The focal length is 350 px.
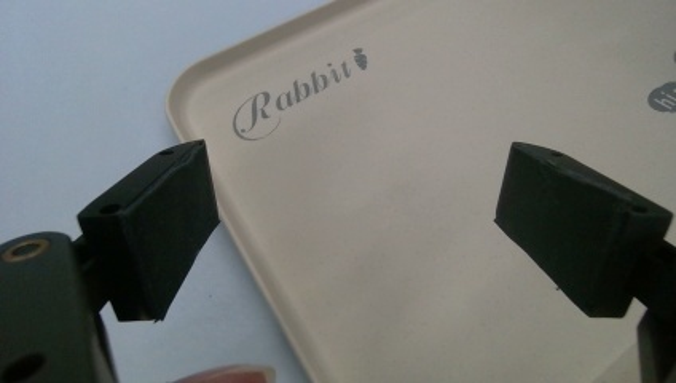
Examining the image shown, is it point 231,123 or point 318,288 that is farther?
point 231,123

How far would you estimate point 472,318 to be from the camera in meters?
0.159

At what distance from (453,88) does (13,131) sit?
0.273m

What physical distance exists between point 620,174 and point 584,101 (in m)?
0.052

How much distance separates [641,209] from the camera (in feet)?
0.213

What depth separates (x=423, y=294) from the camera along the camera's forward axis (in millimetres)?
165

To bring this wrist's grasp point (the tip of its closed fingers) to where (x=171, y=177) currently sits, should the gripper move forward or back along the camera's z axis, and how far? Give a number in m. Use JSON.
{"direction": "back", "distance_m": 0.028}

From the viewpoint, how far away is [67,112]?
8.52 inches

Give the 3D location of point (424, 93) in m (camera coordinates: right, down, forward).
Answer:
(0.055, -0.062, 0.218)

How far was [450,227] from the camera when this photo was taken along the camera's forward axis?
17.9 cm

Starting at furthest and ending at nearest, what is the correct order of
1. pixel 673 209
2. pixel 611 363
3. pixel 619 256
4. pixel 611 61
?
pixel 611 61, pixel 673 209, pixel 611 363, pixel 619 256

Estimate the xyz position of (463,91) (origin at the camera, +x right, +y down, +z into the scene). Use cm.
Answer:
(7.9, -6.3, 21.8)

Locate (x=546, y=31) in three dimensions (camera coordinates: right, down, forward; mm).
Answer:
(145, -112, 240)

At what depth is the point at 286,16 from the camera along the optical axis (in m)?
0.254

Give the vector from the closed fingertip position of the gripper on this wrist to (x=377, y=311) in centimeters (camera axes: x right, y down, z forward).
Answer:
(1.3, 6.1, 5.4)

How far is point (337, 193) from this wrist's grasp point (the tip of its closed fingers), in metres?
0.081

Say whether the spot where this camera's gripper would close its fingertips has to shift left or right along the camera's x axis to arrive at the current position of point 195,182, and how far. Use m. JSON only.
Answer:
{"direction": "left", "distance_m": 0.042}

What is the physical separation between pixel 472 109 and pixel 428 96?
0.028 meters

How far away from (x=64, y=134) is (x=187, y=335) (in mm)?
149

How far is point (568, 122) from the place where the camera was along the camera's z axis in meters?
0.207

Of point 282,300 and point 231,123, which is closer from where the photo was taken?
point 282,300

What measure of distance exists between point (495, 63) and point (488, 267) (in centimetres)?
13.9

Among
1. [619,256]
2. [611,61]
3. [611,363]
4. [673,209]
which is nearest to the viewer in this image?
[619,256]

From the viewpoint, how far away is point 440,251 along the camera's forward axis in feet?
0.569

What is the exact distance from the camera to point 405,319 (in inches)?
6.29

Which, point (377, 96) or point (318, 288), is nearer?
point (318, 288)

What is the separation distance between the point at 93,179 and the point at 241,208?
9.0cm
